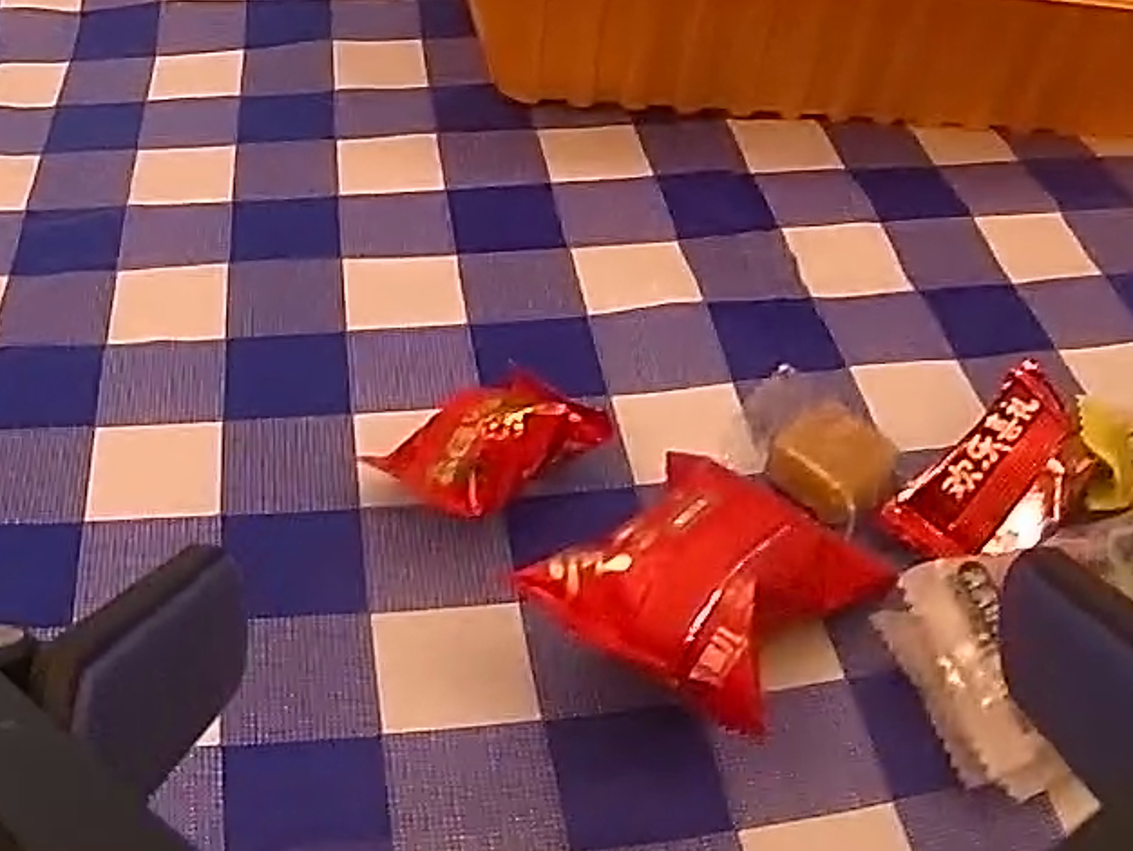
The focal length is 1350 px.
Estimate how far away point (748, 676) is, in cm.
20.7
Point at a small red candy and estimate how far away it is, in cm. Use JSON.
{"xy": [491, 442], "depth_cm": 25.1}
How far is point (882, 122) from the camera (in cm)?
39.4
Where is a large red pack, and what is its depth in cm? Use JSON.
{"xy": [708, 587], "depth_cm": 21.3}
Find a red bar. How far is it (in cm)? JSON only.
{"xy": [980, 487], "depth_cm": 25.7}
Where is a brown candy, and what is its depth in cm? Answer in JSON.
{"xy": [817, 455], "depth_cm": 26.6}
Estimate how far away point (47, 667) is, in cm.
9.3
